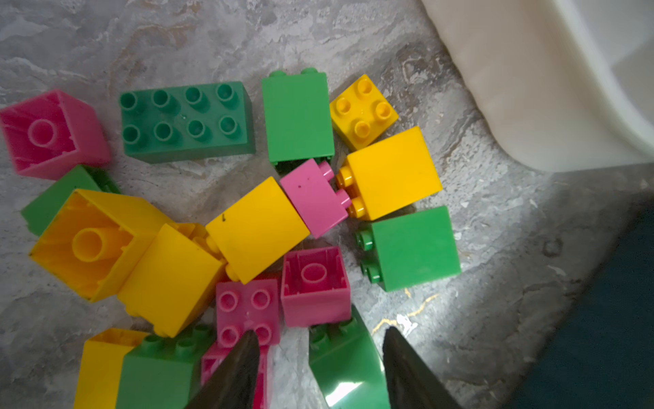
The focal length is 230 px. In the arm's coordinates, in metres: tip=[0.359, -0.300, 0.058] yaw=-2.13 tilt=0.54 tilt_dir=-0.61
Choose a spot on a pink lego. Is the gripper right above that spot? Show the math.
Pink lego: at (51, 125)
Going straight down, the gripper lands at: (317, 328)
Error right in the image ≈ -0.133 m
Error up in the image ≈ 0.094 m
Image right, in the arm's axes = (cos(yaw), sin(yaw)) = (cos(-2.13), sin(-2.13)) = (-0.531, -0.848)
Image up, in the arm's axes = (-sin(yaw), cos(yaw)) = (0.848, -0.531)
Move = error right * image right + error up * image up = -0.133 * (-0.531, -0.848) + 0.094 * (0.848, -0.531) = (0.150, 0.063) m
Goal = tip + move = (0.359, -0.300) + (0.150, 0.063) = (0.509, -0.237) m
Length of the move = sqrt(0.150^2 + 0.063^2) = 0.163 m
Lined up (within 0.02 m)? 0.163 >= 0.02, so no
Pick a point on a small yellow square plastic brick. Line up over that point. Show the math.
Small yellow square plastic brick: at (260, 227)
Going straight down, the gripper lands at: (317, 328)
Error right in the image ≈ -0.027 m
Error up in the image ≈ 0.045 m
Image right, in the arm's axes = (cos(yaw), sin(yaw)) = (cos(-2.13), sin(-2.13)) = (-0.531, -0.848)
Image up, in the arm's axes = (-sin(yaw), cos(yaw)) = (0.848, -0.531)
Move = error right * image right + error up * image up = -0.027 * (-0.531, -0.848) + 0.045 * (0.848, -0.531) = (0.052, -0.001) m
Goal = tip + move = (0.359, -0.300) + (0.052, -0.001) = (0.411, -0.301) m
Length of the move = sqrt(0.052^2 + (-0.001)^2) = 0.052 m
Lined up already (within 0.02 m)? 0.052 >= 0.02, so no
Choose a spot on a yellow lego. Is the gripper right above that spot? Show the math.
Yellow lego: at (387, 176)
Going straight down, the gripper lands at: (317, 328)
Error right in the image ≈ 0.034 m
Error up in the image ≈ 0.068 m
Image right, in the arm's axes = (cos(yaw), sin(yaw)) = (cos(-2.13), sin(-2.13)) = (-0.531, -0.848)
Image up, in the arm's axes = (-sin(yaw), cos(yaw)) = (0.848, -0.531)
Move = error right * image right + error up * image up = 0.034 * (-0.531, -0.848) + 0.068 * (0.848, -0.531) = (0.040, -0.065) m
Goal = tip + move = (0.359, -0.300) + (0.040, -0.065) = (0.399, -0.365) m
Length of the move = sqrt(0.040^2 + (-0.065)^2) = 0.076 m
Lined up (within 0.02 m)? 0.076 >= 0.02, so no
